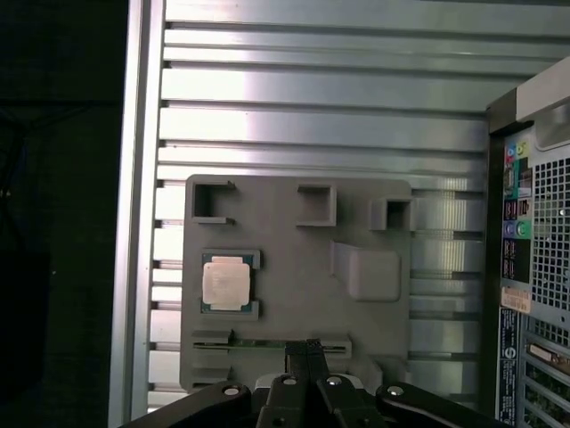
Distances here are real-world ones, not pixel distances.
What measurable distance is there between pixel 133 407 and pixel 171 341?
7.6 centimetres

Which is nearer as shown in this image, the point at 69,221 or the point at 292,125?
the point at 292,125

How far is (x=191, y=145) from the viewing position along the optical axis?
13.84 inches

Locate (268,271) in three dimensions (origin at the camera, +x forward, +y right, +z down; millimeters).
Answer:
(339, -14, 51)

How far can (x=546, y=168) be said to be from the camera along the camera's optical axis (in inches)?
10.92

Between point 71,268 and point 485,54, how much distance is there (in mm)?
1292

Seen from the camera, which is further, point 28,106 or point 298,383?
point 28,106

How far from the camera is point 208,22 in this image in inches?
13.91

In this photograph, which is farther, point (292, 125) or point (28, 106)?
point (28, 106)

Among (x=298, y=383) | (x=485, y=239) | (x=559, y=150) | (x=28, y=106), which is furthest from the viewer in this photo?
(x=28, y=106)

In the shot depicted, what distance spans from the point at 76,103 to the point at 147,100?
1.012 m

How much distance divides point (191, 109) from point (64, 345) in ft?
3.879

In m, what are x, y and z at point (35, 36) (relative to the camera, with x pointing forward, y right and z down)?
(1.201, -0.852, -0.623)

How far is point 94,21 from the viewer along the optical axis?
120.2 centimetres

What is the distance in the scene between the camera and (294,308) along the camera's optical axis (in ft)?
1.110

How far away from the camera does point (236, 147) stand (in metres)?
0.351

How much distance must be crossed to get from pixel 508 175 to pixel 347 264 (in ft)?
0.684

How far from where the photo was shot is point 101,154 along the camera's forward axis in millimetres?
1202

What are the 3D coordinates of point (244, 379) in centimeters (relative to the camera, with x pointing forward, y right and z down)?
(33.5, -3.7, 15.4)

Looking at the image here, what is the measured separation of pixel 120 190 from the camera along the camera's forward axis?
347mm

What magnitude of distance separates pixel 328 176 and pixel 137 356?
257 mm

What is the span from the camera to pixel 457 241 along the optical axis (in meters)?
0.347

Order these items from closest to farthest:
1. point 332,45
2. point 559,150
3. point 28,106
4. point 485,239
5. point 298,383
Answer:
1. point 298,383
2. point 559,150
3. point 485,239
4. point 332,45
5. point 28,106
